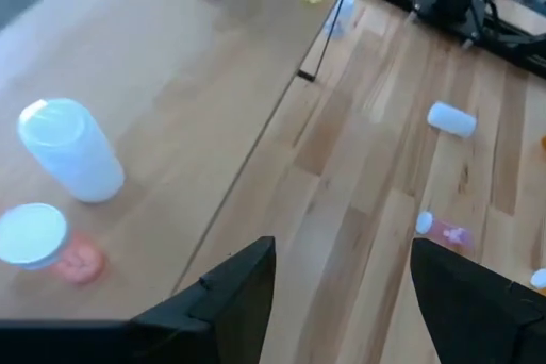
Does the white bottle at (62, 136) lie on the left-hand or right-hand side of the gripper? left
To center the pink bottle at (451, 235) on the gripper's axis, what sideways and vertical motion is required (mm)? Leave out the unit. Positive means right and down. 153, 137
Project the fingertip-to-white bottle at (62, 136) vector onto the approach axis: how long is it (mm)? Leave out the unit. 64
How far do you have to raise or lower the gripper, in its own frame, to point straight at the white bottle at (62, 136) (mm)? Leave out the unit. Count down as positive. -26
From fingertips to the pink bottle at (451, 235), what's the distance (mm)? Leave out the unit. 351
